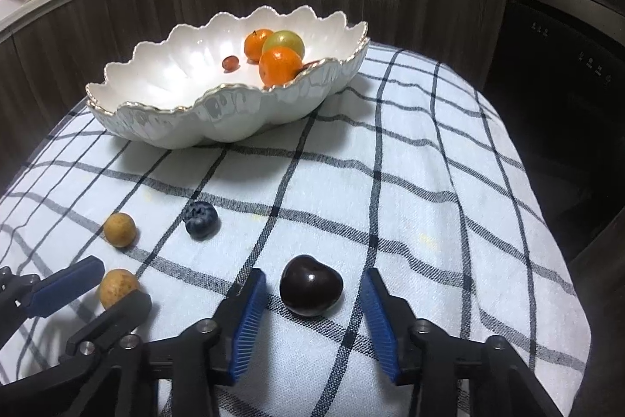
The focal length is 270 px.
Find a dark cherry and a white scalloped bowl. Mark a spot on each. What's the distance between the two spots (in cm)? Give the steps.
Dark cherry: pixel (310, 286), depth ≈ 10.8 cm
White scalloped bowl: pixel (172, 97), depth ≈ 26.3 cm
Difference across the image ≈ 22.4 cm
Depth difference = 26.3 − 10.8 = 15.5 cm
Total distance = √(difference across the image² + depth difference²) = √(22.4² + 15.5²) = 27.2 cm
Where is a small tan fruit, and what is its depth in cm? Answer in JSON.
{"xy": [118, 227], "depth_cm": 13.3}
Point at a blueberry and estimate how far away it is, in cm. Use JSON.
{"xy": [201, 221], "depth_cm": 14.4}
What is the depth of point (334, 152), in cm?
19.5
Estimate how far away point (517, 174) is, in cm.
17.2
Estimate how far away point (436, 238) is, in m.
0.139
